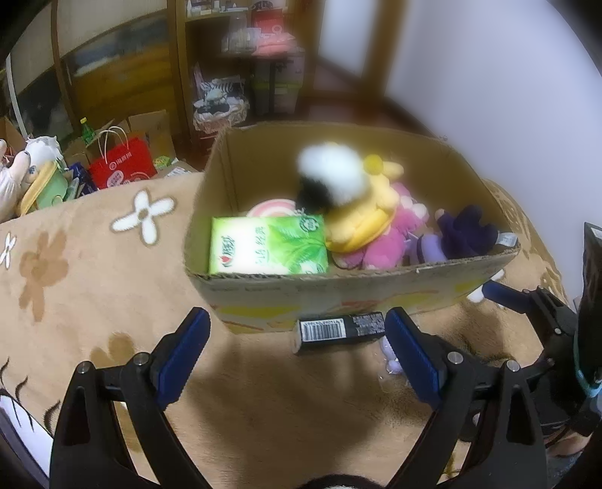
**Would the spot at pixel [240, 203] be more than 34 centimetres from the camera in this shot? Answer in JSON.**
{"answer": false}

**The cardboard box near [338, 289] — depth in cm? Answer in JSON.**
{"answer_cm": 11.9}

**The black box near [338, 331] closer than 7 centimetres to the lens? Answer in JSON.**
{"answer": false}

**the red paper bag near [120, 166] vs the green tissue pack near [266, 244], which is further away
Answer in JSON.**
{"answer": "red paper bag"}

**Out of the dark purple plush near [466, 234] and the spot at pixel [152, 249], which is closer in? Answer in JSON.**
{"answer": "dark purple plush near [466, 234]"}

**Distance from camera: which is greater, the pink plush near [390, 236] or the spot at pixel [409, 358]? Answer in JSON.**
{"answer": "pink plush near [390, 236]"}

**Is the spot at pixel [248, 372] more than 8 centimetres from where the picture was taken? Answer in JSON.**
{"answer": true}

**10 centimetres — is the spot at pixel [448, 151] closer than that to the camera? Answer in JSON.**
{"answer": false}

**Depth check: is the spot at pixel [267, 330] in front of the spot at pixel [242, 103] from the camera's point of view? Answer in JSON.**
{"answer": true}

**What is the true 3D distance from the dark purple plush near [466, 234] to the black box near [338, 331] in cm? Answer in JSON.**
{"answer_cm": 12.0}

